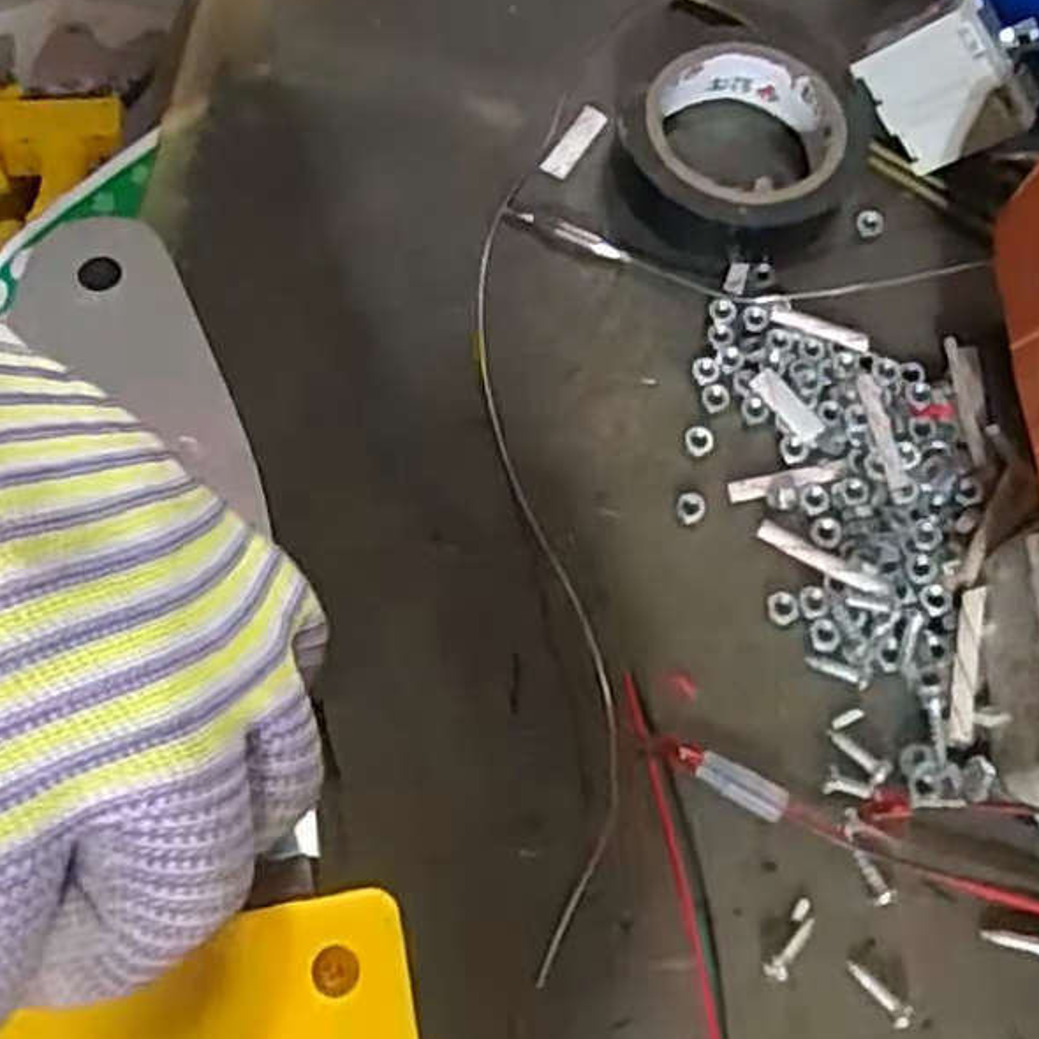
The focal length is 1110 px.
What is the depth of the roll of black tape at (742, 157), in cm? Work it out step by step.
Opposite edges: (615, 145), (866, 145)
Actual size: about 6.6 cm
Apparent size = 866 - 615 = 251 px
Depth = focal length * actual size / apparent size = 1110 * 6.6 / 251 = 29.2 cm
